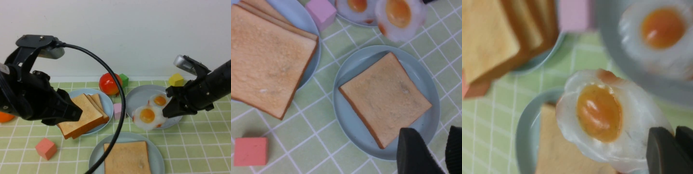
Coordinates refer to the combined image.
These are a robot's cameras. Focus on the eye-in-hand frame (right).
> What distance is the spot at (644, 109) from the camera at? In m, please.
Looks like 0.114 m.
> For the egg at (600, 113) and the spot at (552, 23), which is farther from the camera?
The spot at (552, 23) is farther.
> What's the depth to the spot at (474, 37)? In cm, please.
I'd say 28.1 cm.
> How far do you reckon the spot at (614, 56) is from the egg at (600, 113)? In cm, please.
About 10.0 cm apart.
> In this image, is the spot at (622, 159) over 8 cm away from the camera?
Yes.
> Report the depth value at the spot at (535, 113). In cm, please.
Its depth is about 29.7 cm.
